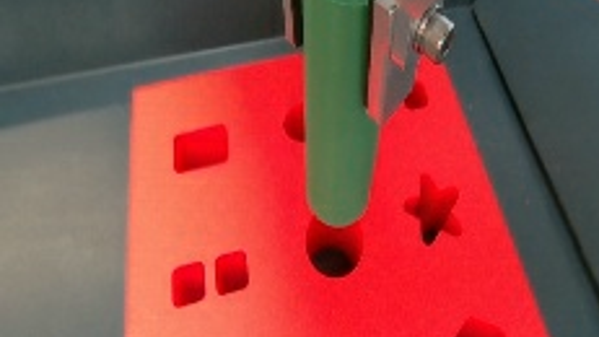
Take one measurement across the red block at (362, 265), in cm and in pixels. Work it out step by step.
Physical size: about 23.2 cm
Edge pixels: (128, 265), (519, 265)
Apparent size = 519 - 128 = 391 px
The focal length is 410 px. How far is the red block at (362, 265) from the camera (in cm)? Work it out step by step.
Depth = focal length * physical size / apparent size = 410 * 23.2 / 391 = 24.3 cm
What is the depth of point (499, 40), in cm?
37.3
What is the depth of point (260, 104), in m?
0.287
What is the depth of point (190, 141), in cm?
28.1
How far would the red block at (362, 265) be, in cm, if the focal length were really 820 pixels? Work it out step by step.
Depth = focal length * physical size / apparent size = 820 * 23.2 / 391 = 48.7 cm
